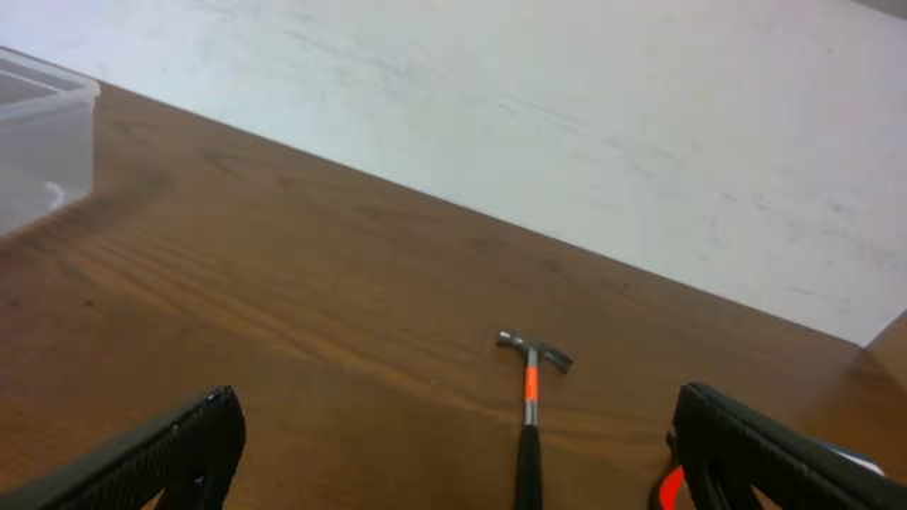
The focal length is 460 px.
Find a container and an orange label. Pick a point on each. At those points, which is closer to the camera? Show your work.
Container: at (36, 156), depth ≈ 32.2 cm
Orange label: at (530, 369), depth ≈ 36.8 cm
Comparison: 32.2 < 36.8
Closer to the camera: container
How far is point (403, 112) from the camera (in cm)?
57.1
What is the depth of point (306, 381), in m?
0.304
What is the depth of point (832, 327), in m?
0.617
